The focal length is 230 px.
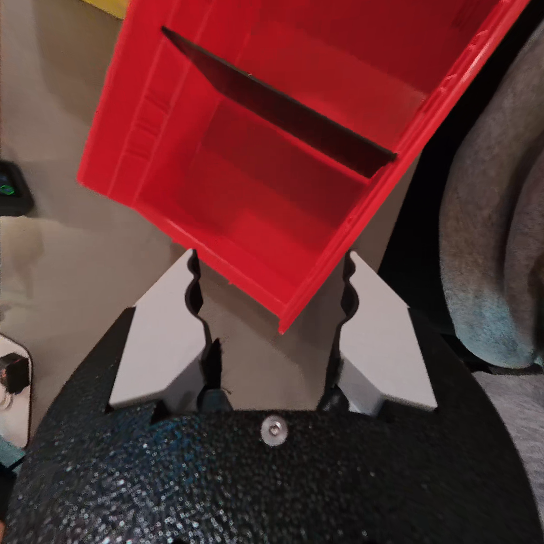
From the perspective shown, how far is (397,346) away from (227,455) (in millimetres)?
58

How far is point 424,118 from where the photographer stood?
0.456ft

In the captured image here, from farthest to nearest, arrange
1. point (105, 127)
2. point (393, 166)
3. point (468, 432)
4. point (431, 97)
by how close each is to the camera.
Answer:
point (105, 127) > point (431, 97) > point (393, 166) > point (468, 432)

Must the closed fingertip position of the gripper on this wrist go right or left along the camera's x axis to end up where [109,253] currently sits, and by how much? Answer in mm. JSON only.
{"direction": "left", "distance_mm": 232}

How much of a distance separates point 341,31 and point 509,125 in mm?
167

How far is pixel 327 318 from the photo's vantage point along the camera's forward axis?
25.0 centimetres

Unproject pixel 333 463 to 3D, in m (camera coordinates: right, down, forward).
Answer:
(0.012, 0.038, 0.045)

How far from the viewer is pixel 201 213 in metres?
0.274

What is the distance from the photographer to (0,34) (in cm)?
32.3

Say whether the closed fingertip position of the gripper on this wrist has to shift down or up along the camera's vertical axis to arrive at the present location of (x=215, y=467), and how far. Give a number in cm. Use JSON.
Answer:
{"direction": "down", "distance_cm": 5.3}

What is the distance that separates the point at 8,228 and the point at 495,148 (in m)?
0.657

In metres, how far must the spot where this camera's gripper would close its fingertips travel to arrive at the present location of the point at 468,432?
0.121

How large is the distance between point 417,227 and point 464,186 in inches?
2.11

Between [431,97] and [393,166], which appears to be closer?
[393,166]

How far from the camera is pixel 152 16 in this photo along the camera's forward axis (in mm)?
164

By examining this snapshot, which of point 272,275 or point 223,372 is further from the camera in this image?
point 223,372

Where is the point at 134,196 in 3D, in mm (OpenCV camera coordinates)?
(-143, -78, 237)

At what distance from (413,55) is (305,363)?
1.022 feet

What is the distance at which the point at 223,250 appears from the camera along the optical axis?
239mm

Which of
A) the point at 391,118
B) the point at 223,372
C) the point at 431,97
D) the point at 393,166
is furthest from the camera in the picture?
the point at 223,372

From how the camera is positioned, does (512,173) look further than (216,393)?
Yes

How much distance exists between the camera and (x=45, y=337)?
391 mm

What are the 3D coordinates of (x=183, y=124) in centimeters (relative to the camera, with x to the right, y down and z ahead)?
(-9.0, -15.1, 23.3)

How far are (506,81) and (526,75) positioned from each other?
0.014 metres

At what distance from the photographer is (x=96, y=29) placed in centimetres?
28.0

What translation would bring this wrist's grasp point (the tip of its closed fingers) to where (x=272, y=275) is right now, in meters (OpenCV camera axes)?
(0.001, 0.019, 0.102)

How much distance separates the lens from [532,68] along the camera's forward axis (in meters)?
0.179
